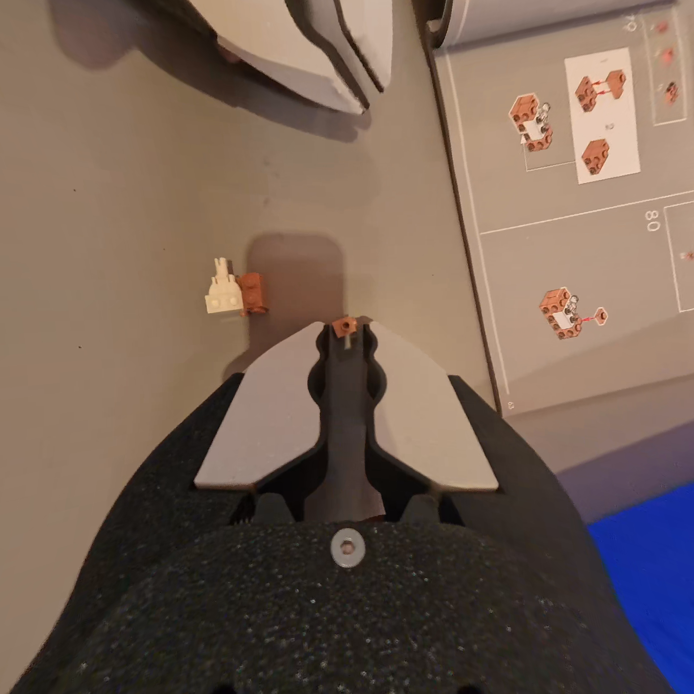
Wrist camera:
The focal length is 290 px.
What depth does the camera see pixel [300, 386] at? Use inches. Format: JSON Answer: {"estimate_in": 3.5}
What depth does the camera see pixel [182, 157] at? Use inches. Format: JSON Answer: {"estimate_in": 5.6}
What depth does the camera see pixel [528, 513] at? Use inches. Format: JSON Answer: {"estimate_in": 2.3}
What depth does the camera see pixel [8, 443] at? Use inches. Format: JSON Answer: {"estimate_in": 5.6}
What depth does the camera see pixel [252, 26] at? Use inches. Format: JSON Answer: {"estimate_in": 3.8}
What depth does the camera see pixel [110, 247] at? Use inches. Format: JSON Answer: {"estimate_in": 5.6}
